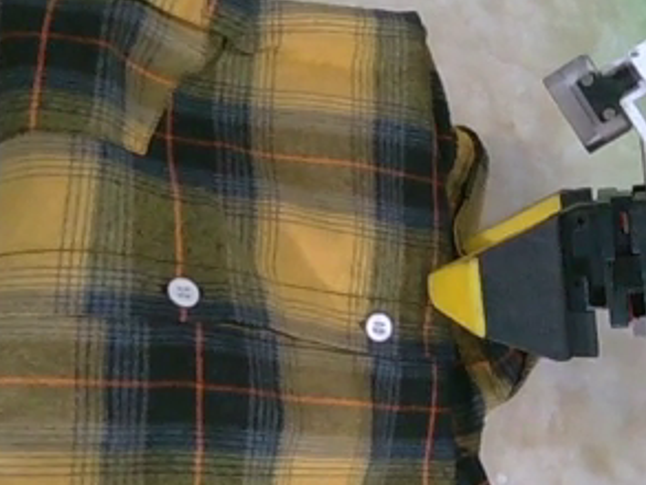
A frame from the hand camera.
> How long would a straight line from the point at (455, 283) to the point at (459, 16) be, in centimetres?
23.9 centimetres
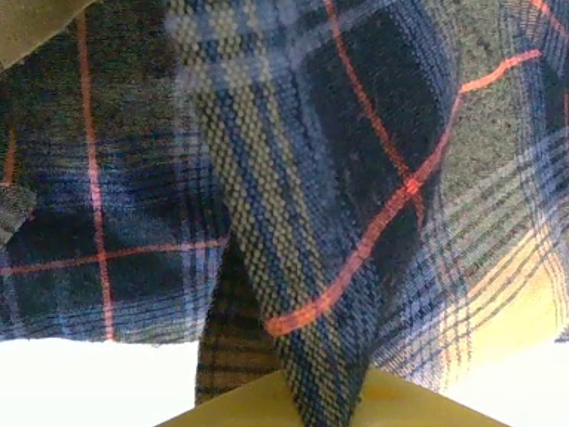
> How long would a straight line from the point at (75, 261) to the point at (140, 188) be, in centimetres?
2.6 centimetres
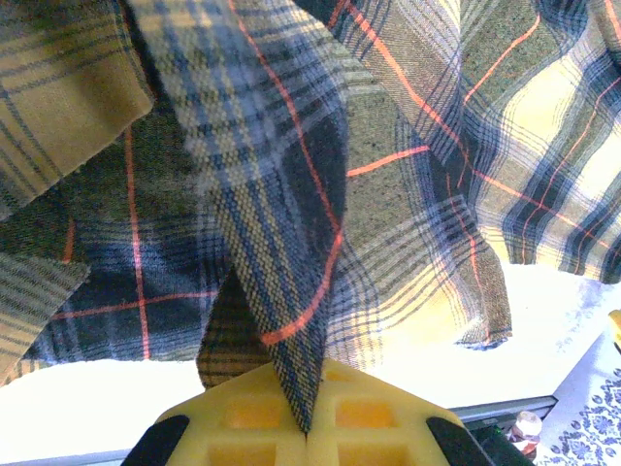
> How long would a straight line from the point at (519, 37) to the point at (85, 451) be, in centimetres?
26.6 centimetres
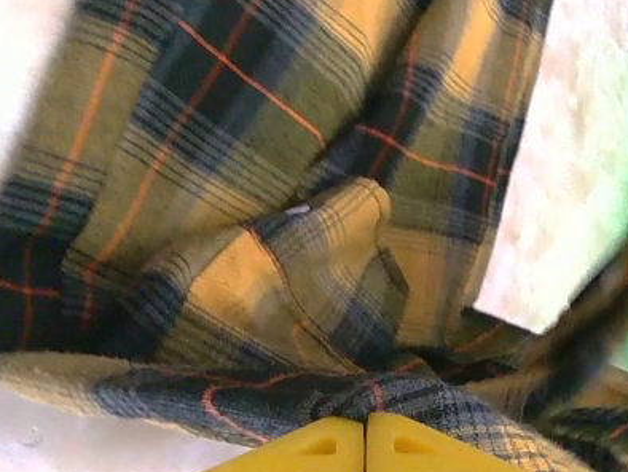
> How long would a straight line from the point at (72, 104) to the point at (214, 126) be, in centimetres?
5.1 centimetres
